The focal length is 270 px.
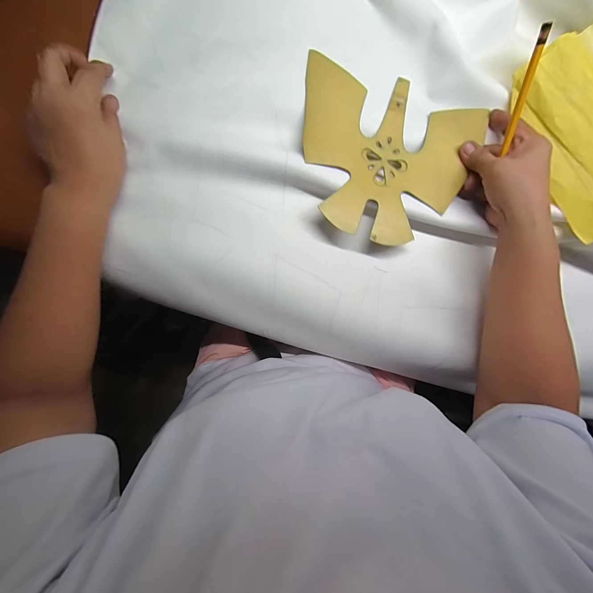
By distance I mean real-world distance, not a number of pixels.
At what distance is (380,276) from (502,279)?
133 mm

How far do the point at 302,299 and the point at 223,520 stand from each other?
0.225 metres

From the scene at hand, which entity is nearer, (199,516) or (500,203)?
(199,516)

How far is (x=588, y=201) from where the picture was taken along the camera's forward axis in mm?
312

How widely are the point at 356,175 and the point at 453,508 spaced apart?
0.318 meters

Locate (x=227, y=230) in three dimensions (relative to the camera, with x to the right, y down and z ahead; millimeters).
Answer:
(-82, -78, 323)

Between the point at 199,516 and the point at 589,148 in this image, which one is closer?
the point at 199,516

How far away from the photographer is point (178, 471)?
0.178 m

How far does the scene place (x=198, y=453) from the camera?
0.188 m

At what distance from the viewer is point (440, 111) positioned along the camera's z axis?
13.24 inches

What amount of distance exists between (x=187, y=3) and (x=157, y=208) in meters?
0.236

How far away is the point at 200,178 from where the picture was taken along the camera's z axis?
31.3 centimetres

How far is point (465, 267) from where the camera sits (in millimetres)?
359

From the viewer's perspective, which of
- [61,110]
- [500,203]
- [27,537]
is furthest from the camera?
[500,203]

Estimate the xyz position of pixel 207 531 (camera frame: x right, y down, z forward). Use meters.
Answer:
(-0.050, 0.132, 0.154)

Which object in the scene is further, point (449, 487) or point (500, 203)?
point (500, 203)

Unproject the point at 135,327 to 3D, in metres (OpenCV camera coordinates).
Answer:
(-0.540, 0.106, 0.919)

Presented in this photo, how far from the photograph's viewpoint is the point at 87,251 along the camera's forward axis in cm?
27.6

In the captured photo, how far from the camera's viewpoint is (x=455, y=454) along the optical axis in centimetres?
22.6

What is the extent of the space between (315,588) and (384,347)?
0.254 metres

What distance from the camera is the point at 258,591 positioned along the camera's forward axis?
0.139 metres

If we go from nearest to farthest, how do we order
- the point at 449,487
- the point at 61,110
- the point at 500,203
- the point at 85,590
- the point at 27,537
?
the point at 85,590 → the point at 27,537 → the point at 449,487 → the point at 61,110 → the point at 500,203

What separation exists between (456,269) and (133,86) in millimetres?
440
